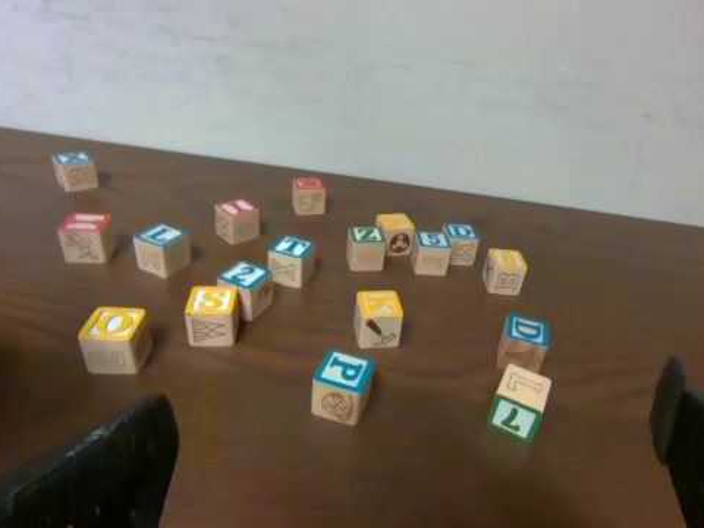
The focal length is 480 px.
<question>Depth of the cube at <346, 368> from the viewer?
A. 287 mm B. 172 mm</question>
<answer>A</answer>
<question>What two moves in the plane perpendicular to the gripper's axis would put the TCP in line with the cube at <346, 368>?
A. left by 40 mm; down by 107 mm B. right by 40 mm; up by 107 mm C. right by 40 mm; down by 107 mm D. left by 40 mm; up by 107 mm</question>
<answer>A</answer>
